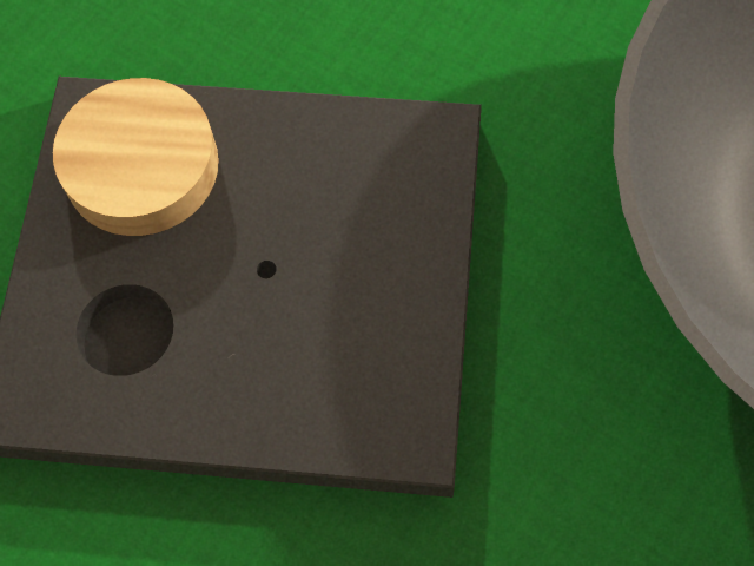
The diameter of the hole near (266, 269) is 0.004 m.
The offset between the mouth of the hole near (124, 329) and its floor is 0.007 m.
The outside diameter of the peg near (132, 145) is 0.036 m.
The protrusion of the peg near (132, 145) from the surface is 0.010 m.
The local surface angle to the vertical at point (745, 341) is 48°.
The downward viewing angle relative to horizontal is 67°.
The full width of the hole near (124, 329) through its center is 0.021 m.
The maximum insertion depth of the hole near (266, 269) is 0.004 m.
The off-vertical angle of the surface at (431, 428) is 90°.
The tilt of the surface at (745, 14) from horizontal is 46°.
